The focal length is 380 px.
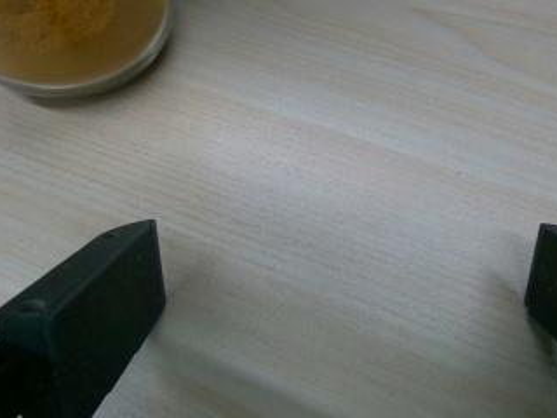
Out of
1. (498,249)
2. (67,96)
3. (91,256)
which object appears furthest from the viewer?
(67,96)

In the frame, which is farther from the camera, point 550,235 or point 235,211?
point 235,211

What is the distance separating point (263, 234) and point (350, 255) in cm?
2.0

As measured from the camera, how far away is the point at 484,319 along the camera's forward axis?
0.074m

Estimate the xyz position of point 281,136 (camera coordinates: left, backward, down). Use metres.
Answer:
(-0.001, -0.100, -0.019)

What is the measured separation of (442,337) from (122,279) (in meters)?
0.060

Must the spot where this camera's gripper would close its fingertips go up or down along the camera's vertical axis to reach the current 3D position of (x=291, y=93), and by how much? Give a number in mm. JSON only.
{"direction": "up", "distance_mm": 39}

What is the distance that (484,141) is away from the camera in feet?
0.312

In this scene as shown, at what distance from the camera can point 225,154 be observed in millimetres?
99

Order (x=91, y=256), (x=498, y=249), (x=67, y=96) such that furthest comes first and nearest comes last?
(x=67, y=96), (x=498, y=249), (x=91, y=256)

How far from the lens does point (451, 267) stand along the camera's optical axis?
80mm

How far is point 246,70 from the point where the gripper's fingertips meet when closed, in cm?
5.5

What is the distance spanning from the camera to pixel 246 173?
95mm

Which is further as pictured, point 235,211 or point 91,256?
point 235,211

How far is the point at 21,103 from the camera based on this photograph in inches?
4.41

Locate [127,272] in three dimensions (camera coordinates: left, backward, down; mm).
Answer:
(24, -62, 10)

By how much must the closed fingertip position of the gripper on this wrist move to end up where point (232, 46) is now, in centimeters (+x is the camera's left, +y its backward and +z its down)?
(3.2, -0.7, -5.7)

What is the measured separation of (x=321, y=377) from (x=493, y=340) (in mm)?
35

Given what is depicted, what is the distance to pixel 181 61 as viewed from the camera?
116 mm

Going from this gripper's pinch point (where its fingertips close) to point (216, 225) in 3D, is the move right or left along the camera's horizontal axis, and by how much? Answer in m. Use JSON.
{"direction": "left", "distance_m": 0.032}

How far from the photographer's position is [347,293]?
7.9 centimetres

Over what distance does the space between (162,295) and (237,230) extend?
21 mm

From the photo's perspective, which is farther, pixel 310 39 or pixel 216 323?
pixel 310 39

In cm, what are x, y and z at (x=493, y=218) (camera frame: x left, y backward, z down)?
(-5.0, -8.5, 0.2)

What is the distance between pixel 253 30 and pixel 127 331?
0.098 meters

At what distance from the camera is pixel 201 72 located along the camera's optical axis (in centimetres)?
11.4

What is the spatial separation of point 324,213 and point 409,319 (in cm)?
3.0
